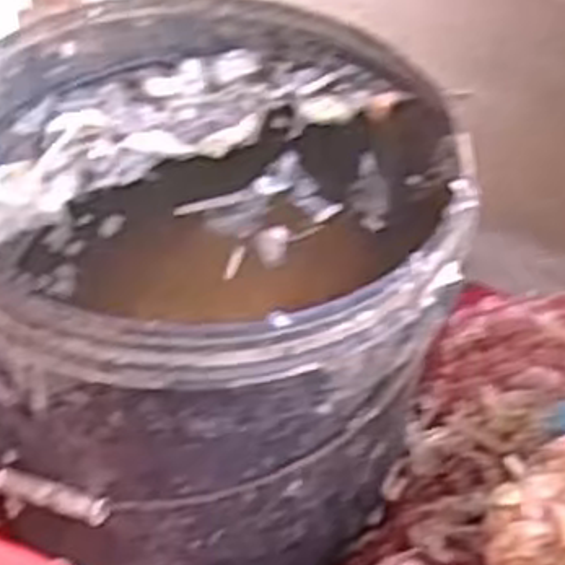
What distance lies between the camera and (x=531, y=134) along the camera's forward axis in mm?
1349

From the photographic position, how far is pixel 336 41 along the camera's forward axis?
2.910ft

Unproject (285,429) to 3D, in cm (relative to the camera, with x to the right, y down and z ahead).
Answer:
(0.2, 8.9, 72.7)

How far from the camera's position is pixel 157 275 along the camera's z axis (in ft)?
2.62

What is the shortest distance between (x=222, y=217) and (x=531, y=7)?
0.86 m

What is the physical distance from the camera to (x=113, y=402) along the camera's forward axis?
676 mm

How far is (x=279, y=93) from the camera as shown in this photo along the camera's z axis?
87.5 centimetres

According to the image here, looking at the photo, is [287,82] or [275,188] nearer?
[275,188]

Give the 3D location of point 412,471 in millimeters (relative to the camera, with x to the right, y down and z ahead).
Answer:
(99, 143, 899)

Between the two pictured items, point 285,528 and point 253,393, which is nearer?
point 253,393

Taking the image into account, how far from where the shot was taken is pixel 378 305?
2.252 ft

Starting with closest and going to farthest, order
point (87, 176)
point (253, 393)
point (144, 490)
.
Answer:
point (253, 393)
point (144, 490)
point (87, 176)

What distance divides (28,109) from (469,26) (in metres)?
0.73

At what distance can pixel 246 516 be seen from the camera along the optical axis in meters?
0.78

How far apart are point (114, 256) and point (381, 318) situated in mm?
195

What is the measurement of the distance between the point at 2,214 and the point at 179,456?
208 mm

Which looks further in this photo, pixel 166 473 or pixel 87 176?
pixel 87 176

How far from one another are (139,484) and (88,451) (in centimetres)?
3.7

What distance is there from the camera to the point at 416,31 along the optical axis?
143.9 centimetres

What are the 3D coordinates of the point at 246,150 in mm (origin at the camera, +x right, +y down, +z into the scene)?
(-25, -93, 842)

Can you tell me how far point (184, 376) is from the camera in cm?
66.5

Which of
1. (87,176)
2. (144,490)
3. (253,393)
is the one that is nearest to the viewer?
(253,393)

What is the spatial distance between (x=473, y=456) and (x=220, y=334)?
0.29m
